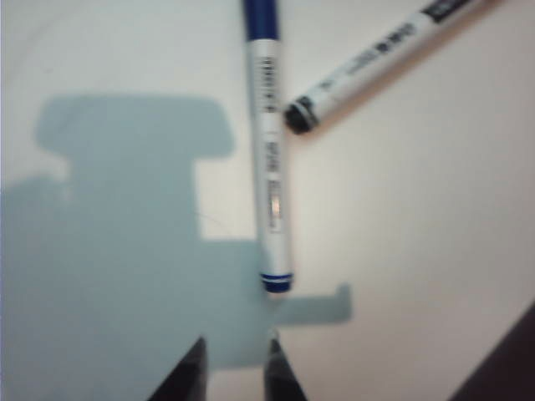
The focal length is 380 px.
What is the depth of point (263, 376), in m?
0.19
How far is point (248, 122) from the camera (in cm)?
18.3
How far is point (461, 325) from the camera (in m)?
0.20
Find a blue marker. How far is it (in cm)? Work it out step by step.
Pixel: (269, 159)
Endpoints: (252, 148), (283, 146)
Size in the image = √((283 − 252)² + (148 − 146)²) = 31 px
Actual size ≈ 1.5 cm
Depth = focal length × actual size ÷ size in the image = 380 × 1.5 ÷ 31 = 18.4 cm
